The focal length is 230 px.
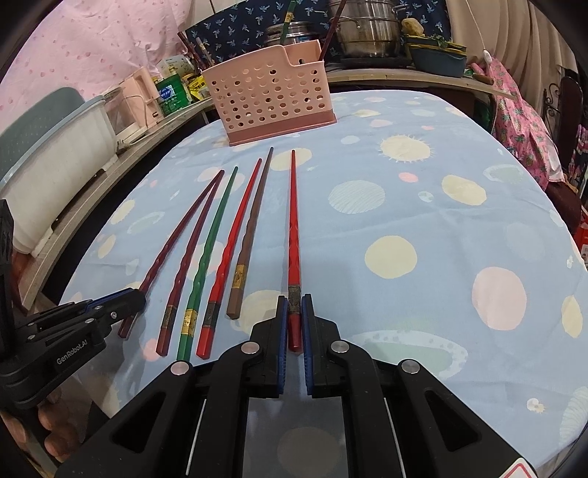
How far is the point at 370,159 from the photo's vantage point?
0.22m

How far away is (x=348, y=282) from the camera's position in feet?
0.45

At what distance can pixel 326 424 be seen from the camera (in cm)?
8.7

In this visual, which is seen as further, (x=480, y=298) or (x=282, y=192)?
(x=282, y=192)

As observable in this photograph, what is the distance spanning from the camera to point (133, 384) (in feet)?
0.38

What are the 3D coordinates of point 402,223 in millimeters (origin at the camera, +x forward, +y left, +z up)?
(157, -80, 17)

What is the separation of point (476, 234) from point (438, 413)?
0.14 metres

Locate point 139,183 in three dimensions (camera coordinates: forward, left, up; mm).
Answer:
(431, 370, 151)

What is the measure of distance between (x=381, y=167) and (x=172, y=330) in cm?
23.7

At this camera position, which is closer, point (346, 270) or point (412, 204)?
point (346, 270)

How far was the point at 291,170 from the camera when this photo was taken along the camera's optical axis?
0.24 m

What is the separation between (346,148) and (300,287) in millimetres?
188

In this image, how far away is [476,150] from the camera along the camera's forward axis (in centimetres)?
19.8

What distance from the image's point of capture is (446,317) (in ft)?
0.34

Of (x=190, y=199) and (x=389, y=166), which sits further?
(x=190, y=199)

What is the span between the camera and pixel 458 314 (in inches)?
4.04

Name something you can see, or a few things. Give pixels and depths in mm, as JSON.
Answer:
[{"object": "bright red chopstick", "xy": [293, 224], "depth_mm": 180}]

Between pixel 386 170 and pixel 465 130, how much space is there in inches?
7.67
